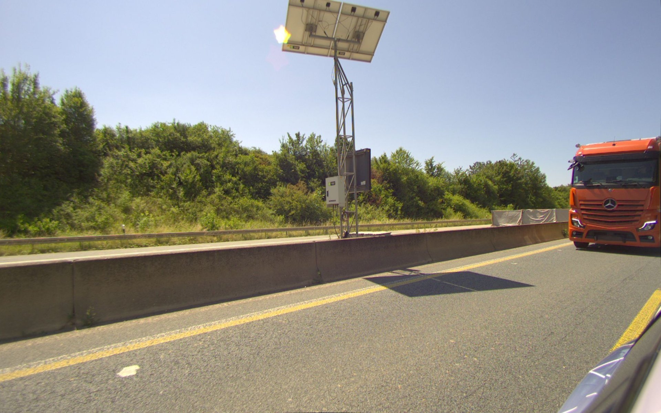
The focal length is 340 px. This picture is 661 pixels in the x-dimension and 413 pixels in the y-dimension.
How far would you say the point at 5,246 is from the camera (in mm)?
17715

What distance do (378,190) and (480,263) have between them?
36551 millimetres

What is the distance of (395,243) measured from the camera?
862 centimetres

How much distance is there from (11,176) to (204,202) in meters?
13.0

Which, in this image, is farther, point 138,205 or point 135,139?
point 135,139

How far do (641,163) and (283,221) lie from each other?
2537 cm

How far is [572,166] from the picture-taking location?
1272 centimetres

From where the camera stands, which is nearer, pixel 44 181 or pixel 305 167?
pixel 44 181

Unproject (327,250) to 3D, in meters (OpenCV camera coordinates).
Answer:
(0.04, 0.96, 7.17)

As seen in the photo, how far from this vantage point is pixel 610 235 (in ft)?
37.4

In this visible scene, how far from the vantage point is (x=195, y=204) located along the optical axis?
29065 mm

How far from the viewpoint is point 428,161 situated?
60.6m

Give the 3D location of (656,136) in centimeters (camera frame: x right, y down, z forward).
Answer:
(1150, -223, 1188)

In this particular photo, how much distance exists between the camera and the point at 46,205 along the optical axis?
22.7 metres

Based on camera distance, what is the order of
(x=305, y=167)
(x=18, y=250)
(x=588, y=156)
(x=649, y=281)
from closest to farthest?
(x=649, y=281) → (x=588, y=156) → (x=18, y=250) → (x=305, y=167)

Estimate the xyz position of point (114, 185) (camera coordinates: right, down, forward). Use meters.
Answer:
(-17.11, -1.31, 27.63)

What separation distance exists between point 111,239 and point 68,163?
425 inches

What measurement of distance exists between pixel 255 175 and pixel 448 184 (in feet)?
112

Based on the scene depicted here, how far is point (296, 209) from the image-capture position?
32.8m

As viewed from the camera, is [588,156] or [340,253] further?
[588,156]

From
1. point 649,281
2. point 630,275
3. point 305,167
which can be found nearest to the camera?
point 649,281

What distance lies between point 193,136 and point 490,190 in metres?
57.5

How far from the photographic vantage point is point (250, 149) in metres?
40.6
